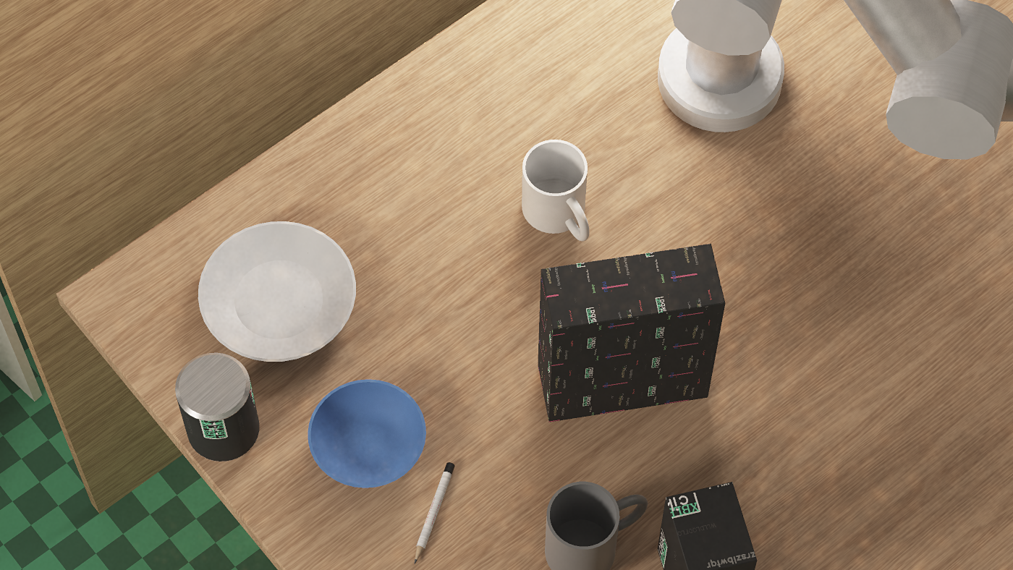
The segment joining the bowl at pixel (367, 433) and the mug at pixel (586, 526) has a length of 0.24 meters.
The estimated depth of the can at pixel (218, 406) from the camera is 2.35 meters.
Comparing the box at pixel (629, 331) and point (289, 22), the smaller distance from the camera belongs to the box at pixel (629, 331).
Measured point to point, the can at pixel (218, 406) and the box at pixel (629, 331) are 0.41 meters apart.
